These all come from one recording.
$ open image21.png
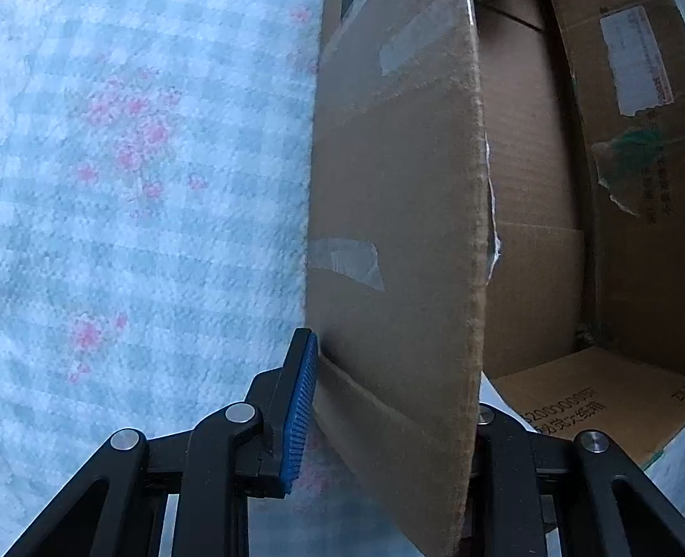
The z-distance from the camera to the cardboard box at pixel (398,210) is 86 millimetres.
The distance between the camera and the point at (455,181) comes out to 67 millimetres.
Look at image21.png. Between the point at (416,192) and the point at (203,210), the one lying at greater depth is the point at (203,210).
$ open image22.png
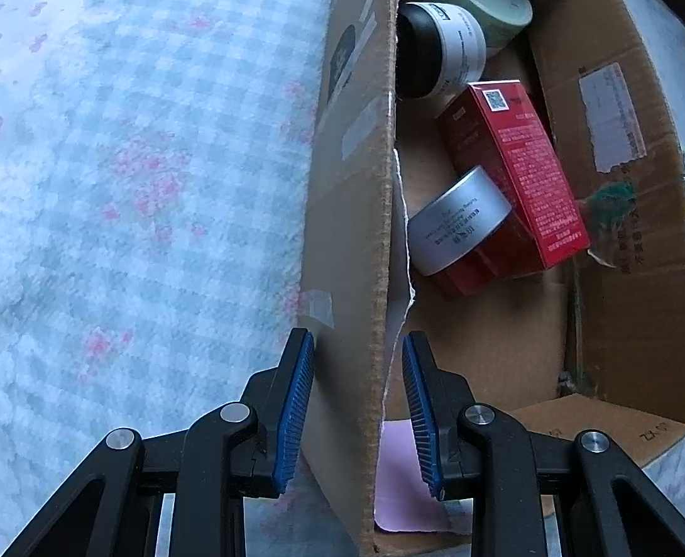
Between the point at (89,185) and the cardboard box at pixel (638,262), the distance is 285 millimetres.
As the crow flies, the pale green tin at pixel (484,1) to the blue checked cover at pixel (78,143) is 240 millimetres.
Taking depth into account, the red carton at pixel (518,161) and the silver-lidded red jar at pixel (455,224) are 47 millimetres apart.
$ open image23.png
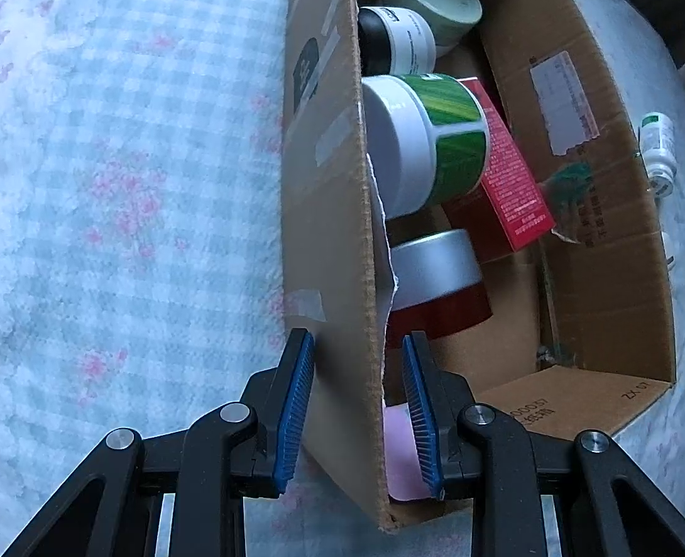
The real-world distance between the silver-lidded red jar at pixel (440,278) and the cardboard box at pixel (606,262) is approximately 129 millimetres.
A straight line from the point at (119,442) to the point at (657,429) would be 421 millimetres long.
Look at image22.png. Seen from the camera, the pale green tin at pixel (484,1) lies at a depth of 175 millimetres.
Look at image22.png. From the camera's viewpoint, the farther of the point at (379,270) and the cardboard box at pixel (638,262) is the cardboard box at pixel (638,262).
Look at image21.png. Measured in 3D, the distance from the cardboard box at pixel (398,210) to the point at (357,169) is 29 millimetres.
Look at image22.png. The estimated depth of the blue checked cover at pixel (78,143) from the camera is 150 millimetres.
